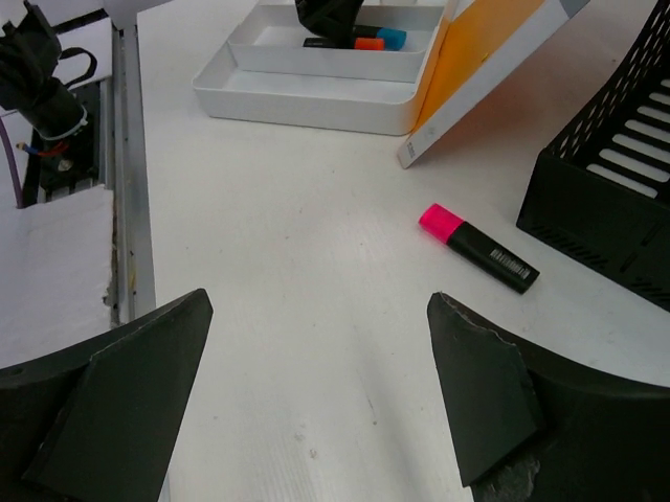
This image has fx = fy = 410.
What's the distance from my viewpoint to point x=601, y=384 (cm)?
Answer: 7 centimetres
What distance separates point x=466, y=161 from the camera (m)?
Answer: 0.40 metres
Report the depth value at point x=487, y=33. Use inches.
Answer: 14 inches
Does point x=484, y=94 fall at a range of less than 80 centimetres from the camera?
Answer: yes
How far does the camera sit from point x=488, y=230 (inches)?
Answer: 14 inches
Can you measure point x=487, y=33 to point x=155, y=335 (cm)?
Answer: 38 centimetres
